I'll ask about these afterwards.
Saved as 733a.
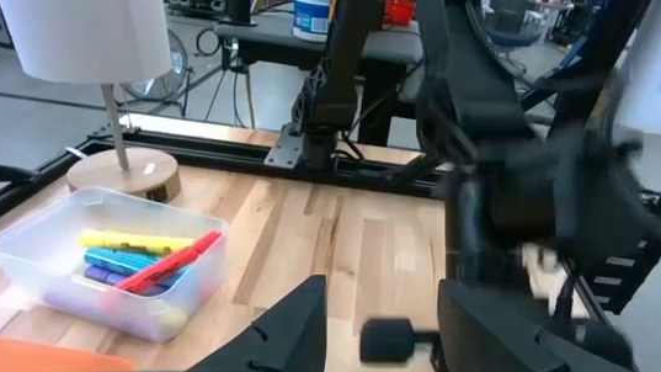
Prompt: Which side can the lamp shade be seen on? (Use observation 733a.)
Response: left

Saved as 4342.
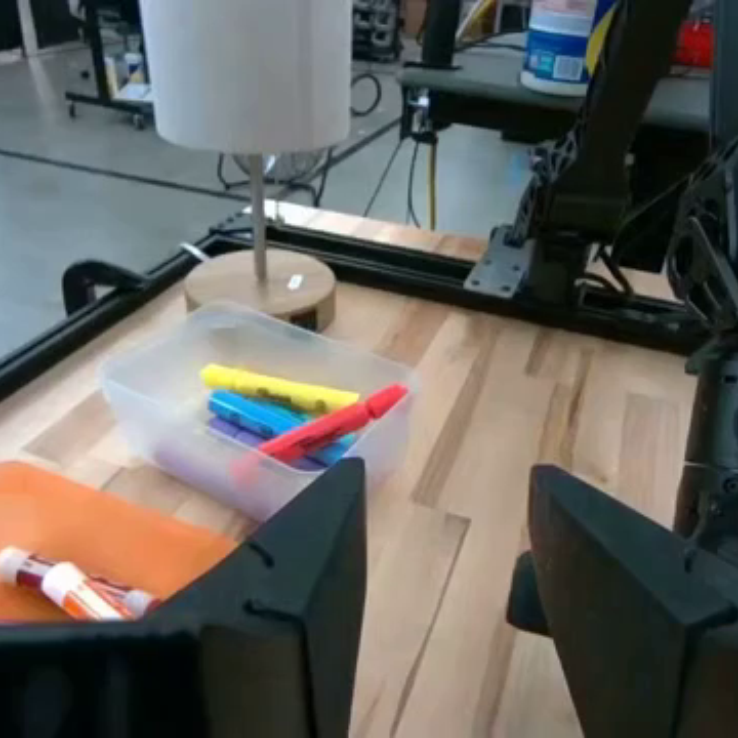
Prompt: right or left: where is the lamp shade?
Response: left

